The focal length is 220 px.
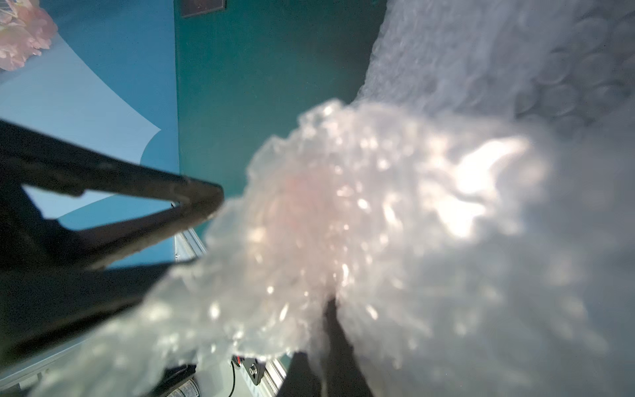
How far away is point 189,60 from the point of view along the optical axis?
0.354 m

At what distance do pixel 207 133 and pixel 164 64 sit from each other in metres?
0.202

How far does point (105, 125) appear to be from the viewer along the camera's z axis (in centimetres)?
40.4

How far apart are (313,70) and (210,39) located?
0.665ft

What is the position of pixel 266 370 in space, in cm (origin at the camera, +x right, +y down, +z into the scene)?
(-6.9, 23.0, 30.8)

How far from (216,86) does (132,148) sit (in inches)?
10.94

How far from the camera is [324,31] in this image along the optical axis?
0.540 ft

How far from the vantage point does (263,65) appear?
22.1 centimetres

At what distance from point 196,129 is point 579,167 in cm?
42.7

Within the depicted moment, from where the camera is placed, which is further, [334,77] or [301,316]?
[334,77]

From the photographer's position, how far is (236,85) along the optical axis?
10.25 inches

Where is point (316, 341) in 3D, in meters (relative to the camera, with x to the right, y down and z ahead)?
(0.000, 0.047, 0.076)

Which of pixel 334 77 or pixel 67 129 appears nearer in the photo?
pixel 334 77

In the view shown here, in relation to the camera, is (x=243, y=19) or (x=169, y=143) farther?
(x=169, y=143)

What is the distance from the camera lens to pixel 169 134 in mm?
471

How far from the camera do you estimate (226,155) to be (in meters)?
0.301

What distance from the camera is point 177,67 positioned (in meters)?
0.408
